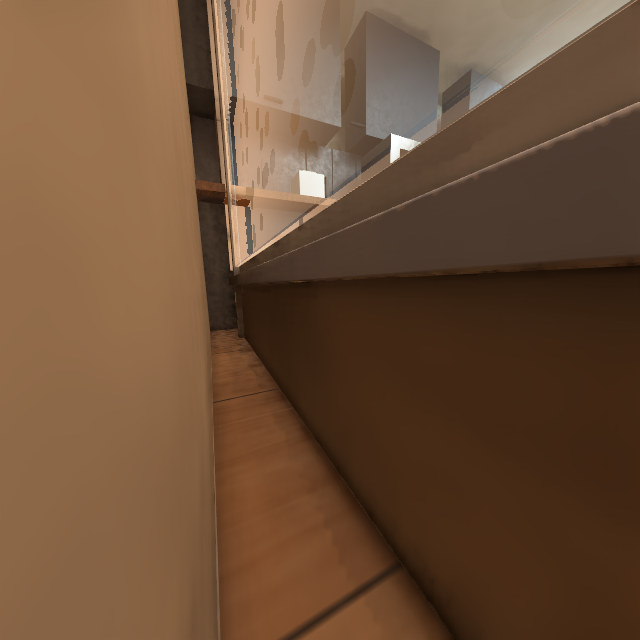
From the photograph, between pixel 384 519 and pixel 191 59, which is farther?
pixel 191 59

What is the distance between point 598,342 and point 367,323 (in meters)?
0.177

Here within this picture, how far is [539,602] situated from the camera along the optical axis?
13.9 centimetres

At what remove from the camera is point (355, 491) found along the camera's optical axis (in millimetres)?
330

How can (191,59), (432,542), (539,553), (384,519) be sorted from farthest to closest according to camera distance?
(191,59) → (384,519) → (432,542) → (539,553)

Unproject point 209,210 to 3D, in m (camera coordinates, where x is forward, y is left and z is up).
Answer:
(1.494, 0.701, 0.694)

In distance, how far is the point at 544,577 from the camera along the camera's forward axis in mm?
136

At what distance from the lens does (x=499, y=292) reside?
14.4cm

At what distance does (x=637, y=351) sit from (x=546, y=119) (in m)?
0.117

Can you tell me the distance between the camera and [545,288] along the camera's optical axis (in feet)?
0.407

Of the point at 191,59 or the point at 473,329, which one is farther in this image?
the point at 191,59

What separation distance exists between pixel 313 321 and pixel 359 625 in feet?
1.111

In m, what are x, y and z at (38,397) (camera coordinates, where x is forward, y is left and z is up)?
(0.028, 0.034, -0.009)

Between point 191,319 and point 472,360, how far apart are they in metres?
0.256

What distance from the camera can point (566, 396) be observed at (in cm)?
12.0

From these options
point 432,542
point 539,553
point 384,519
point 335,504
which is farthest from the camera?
point 335,504

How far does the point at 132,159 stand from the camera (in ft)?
0.262

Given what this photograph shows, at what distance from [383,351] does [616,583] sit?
0.180m

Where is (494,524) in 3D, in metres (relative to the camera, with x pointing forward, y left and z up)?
(0.159, -0.118, -0.138)

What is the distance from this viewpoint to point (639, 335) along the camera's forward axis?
0.322ft

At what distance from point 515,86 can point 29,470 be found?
8.80 inches

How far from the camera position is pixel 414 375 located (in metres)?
0.212

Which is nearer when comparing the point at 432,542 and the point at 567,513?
the point at 567,513
